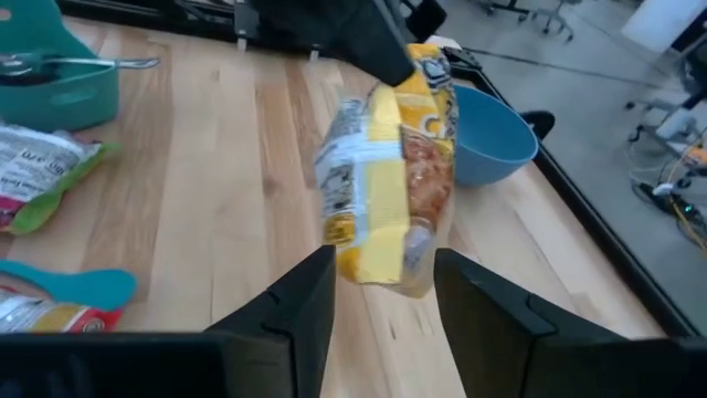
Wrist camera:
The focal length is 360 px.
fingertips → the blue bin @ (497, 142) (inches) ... 16.3
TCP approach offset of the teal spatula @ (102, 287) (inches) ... 4.2
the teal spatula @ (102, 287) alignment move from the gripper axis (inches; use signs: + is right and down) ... (-7.1, 3.3)
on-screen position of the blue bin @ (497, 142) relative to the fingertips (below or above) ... above
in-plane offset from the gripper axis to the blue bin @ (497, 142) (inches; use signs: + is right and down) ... (7.0, 1.4)
